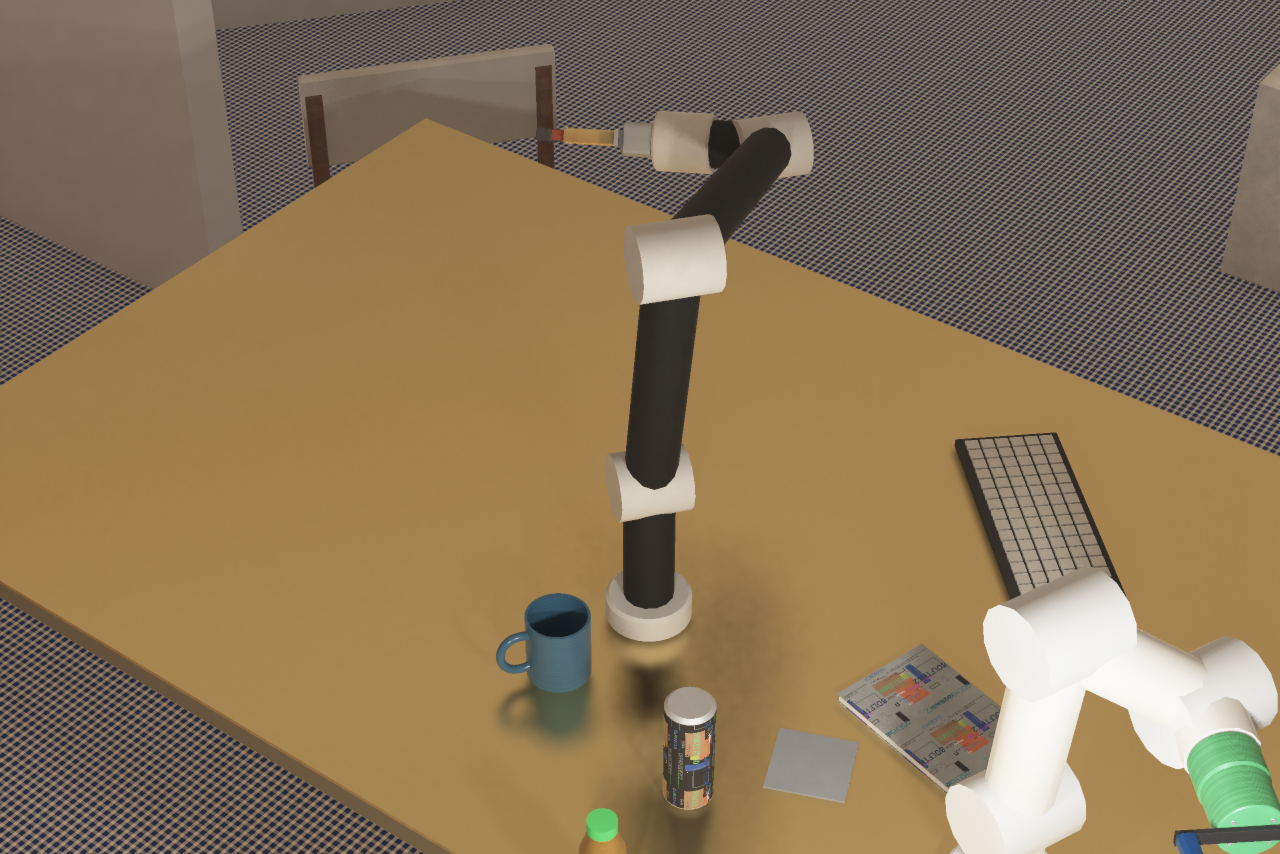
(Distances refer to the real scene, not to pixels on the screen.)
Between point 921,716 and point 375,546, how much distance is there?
680 millimetres

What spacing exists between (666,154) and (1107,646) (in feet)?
3.082

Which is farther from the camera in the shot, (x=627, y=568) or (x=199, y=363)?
(x=199, y=363)

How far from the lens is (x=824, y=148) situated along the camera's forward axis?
16.041 ft

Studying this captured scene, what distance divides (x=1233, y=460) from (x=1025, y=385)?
283mm

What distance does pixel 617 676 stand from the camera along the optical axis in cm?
236.3

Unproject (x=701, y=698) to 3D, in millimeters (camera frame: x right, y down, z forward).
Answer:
(62, 274, 2152)

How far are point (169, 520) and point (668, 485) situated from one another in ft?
2.168

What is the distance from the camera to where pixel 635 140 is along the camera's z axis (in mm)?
2549

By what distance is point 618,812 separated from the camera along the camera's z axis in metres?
2.209

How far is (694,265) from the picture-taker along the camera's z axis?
2009mm

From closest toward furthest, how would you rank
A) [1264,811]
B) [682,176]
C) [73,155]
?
[1264,811] → [73,155] → [682,176]

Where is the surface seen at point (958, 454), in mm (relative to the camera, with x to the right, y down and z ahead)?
(397, 34, 2661)

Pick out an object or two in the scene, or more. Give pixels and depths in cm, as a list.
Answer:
- keyboard [1032, 509]: 256.1 cm
- can [689, 747]: 214.9 cm

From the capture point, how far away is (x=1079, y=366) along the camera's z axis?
4241 mm

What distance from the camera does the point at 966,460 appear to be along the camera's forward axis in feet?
8.653

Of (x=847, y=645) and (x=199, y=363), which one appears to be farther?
(x=199, y=363)

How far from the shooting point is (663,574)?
2372 millimetres
